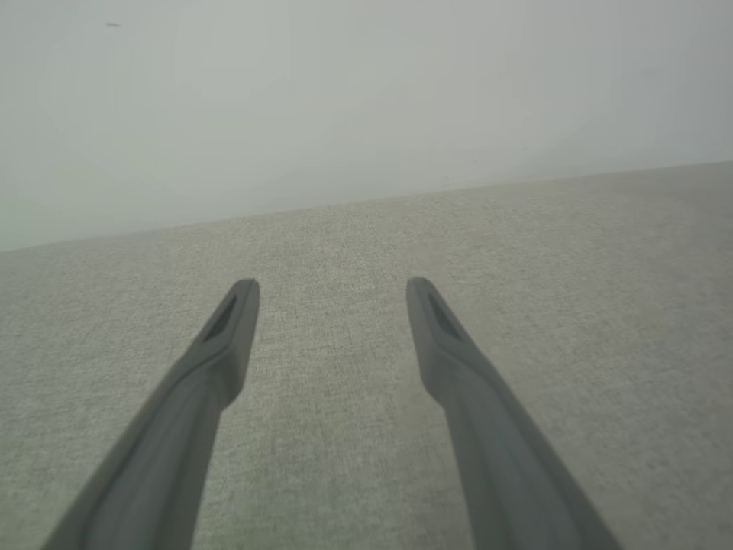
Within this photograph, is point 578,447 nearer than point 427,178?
Yes

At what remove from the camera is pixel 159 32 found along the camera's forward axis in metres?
0.364

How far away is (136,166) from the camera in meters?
0.433

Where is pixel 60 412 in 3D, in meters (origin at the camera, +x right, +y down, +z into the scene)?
(-0.135, 0.061, 0.155)

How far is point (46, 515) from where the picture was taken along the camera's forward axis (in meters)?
0.121

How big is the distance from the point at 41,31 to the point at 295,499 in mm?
502

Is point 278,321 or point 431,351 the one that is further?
point 278,321

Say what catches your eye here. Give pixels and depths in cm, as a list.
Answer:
- pale wall [286,98]: 42.5 cm

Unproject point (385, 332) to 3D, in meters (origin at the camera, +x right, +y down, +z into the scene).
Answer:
(0.010, 0.029, 0.189)

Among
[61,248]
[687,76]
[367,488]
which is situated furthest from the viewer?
[687,76]

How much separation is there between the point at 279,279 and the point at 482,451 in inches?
7.26

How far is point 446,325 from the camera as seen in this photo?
0.286 feet

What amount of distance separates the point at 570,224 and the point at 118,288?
1.043 feet

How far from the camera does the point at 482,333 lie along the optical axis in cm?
18.6

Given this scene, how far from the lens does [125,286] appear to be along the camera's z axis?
0.773 ft

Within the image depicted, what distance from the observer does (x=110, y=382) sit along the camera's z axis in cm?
16.8

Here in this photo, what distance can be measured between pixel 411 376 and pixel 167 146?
1.377ft

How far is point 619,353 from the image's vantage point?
174 millimetres
